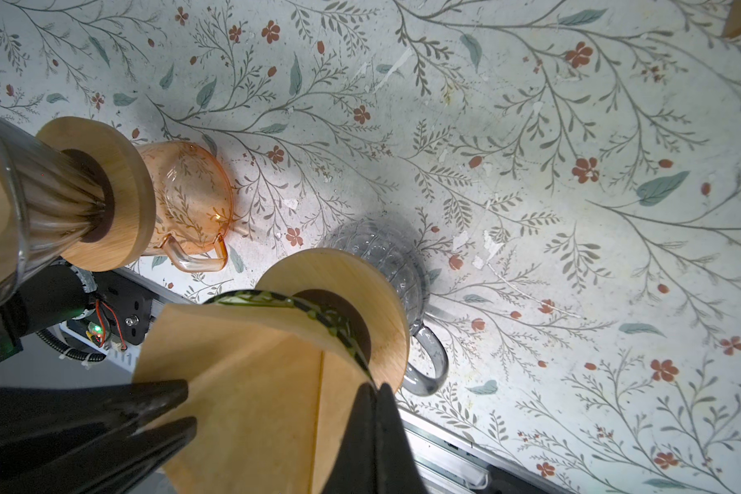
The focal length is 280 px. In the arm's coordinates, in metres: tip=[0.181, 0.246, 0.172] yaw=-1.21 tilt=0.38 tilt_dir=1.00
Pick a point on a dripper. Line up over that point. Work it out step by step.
Dripper: at (333, 273)
Where the gripper would land: (397, 324)
Offset right in the picture ~ -0.035 m
Offset up in the picture ~ 0.024 m
Picture right, in the arm's axes = (cos(yaw), sin(yaw)) = (cos(-1.21), sin(-1.21)) = (0.353, -0.936)
Picture up, in the arm's axes = (-sin(yaw), cos(yaw)) = (0.936, 0.353)
Move = offset right * picture right + offset up * picture up = -0.035 * (0.353, -0.936) + 0.024 * (0.936, 0.353) = (0.010, 0.041) m
New position = tip + move = (0.181, 0.246) + (0.010, 0.041) = (0.191, 0.287) m
Length of the move = sqrt(0.010**2 + 0.041**2) = 0.042 m
Lined up before moving (within 0.02 m)? 0.042 >= 0.02, so no
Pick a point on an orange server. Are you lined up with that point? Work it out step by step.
Orange server: at (196, 192)
Where the gripper would land: (397, 324)
Offset right in the picture ~ -0.224 m
Offset up in the picture ~ 0.064 m
Picture right, in the arm's axes = (cos(yaw), sin(yaw)) = (cos(-1.21), sin(-1.21)) = (0.353, -0.936)
Picture up, in the arm's axes = (-sin(yaw), cos(yaw)) = (0.936, 0.353)
Move = offset right * picture right + offset up * picture up = -0.224 * (0.353, -0.936) + 0.064 * (0.936, 0.353) = (-0.019, 0.232) m
New position = tip + move = (0.181, 0.246) + (-0.019, 0.232) = (0.162, 0.478) m
Length of the move = sqrt((-0.019)**2 + 0.232**2) = 0.233 m
Lined up (within 0.02 m)? 0.233 >= 0.02, so no
